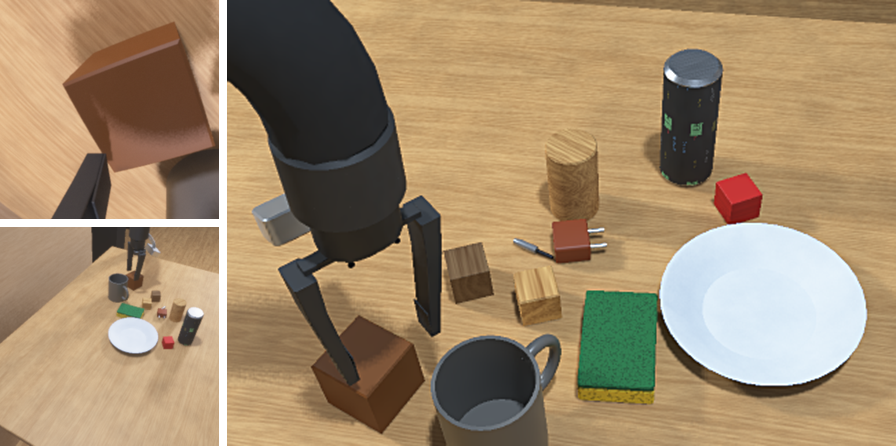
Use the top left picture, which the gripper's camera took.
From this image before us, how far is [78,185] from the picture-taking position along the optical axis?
89 mm

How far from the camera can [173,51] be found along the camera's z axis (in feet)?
0.300

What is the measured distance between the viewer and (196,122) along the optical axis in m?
0.105

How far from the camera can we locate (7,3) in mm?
156

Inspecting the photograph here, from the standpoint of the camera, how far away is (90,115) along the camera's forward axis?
0.377 feet

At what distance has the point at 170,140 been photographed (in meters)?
0.112
